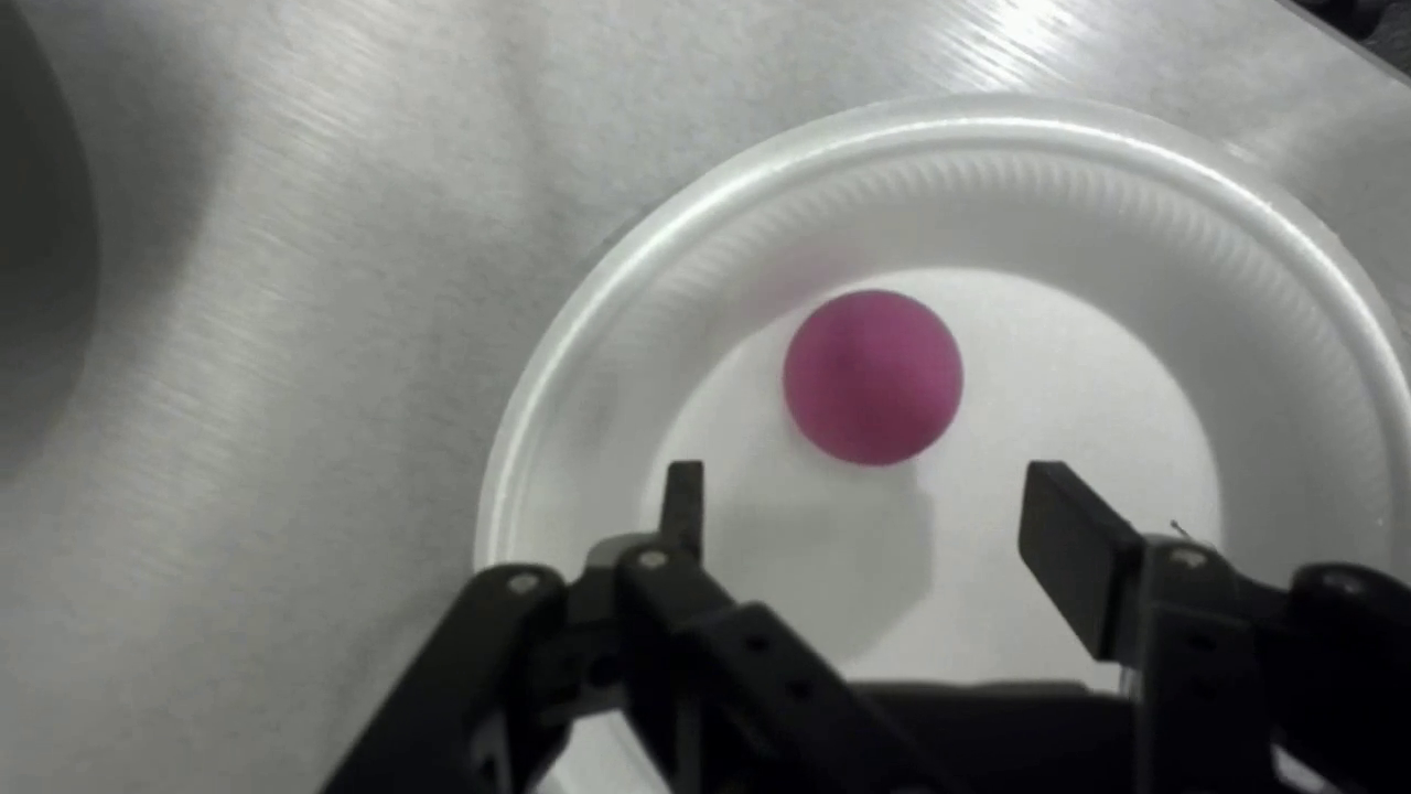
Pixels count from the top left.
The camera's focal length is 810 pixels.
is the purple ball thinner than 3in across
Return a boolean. True
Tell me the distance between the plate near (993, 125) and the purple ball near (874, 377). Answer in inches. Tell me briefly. 2.4in
